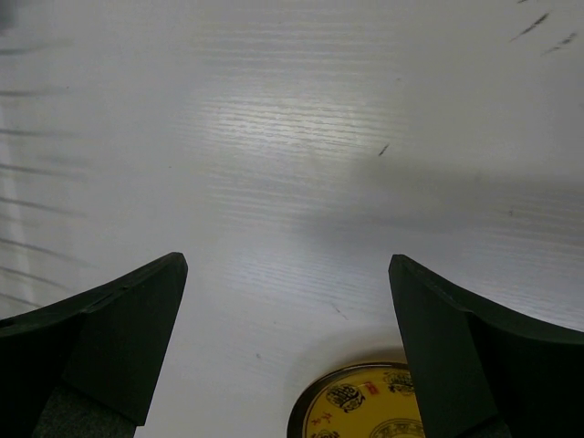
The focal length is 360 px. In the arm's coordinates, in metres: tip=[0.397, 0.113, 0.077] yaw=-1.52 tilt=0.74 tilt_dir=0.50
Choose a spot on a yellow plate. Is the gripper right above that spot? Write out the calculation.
Yellow plate: pixel (366, 401)
Going straight down, the gripper lands at: (329, 229)
Gap right in the picture ~ 0.025 m
Gap up in the picture ~ -0.106 m
Picture right, in the arm's axes = (cos(yaw), sin(yaw)) = (cos(-1.52), sin(-1.52)) = (0.051, -0.999)
Picture up, in the arm's axes = (-sin(yaw), cos(yaw)) = (0.999, 0.051)
Move = gap right * picture right + gap up * picture up = 0.025 * (0.051, -0.999) + (-0.106) * (0.999, 0.051) = (-0.105, -0.030) m
Goal = tip + move = (0.397, 0.113) + (-0.105, -0.030) = (0.292, 0.083) m
Distance to move = sqrt((-0.105)**2 + (-0.030)**2) = 0.109 m
Lined up (within 0.02 m)? 0.109 >= 0.02, so no
